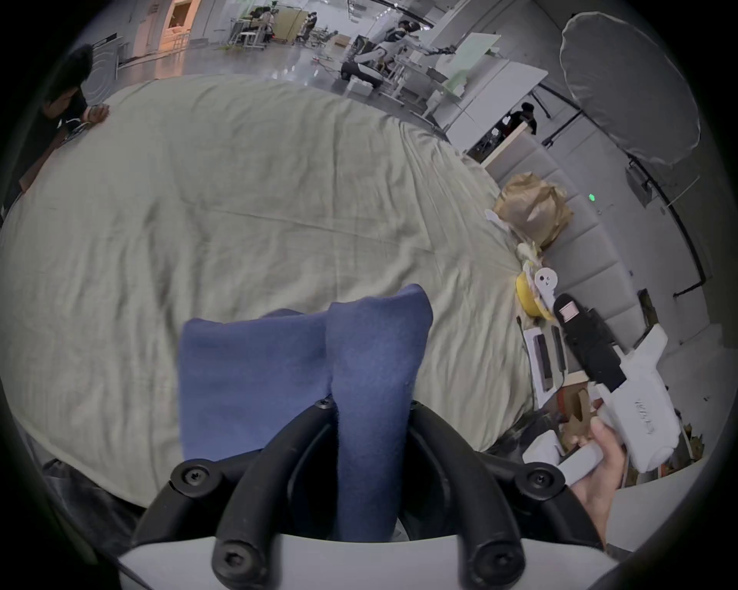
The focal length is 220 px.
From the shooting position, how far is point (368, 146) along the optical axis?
0.48m

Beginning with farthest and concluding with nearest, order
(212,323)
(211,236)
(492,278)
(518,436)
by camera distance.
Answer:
(492,278) > (518,436) > (211,236) > (212,323)

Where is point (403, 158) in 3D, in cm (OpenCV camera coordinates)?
(9.7, -39.0, 53.9)

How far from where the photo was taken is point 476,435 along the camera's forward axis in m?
0.28

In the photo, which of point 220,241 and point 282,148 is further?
point 282,148

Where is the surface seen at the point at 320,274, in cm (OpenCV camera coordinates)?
(-6.3, -2.8, 27.5)

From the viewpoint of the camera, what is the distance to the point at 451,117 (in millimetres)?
2524

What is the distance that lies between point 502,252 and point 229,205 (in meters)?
0.70

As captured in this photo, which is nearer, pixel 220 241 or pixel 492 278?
pixel 220 241

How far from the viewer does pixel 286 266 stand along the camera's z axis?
258 mm

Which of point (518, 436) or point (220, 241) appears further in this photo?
point (518, 436)

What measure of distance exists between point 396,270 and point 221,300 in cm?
24.9

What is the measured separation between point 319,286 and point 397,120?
860 millimetres

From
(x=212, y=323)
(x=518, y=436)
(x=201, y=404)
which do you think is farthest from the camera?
(x=518, y=436)

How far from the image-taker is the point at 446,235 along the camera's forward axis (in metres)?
0.46

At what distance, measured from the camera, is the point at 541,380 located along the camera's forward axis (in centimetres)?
43.8

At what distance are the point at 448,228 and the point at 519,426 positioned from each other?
46.1 centimetres

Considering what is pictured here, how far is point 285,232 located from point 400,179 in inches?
13.19

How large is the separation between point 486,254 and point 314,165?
0.47 meters

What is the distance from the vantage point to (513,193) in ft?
2.11

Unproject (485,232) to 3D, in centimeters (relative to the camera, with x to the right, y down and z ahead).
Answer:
(34.4, -18.8, 57.7)

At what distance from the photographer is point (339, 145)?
0.43 meters

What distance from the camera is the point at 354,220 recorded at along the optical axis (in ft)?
1.13
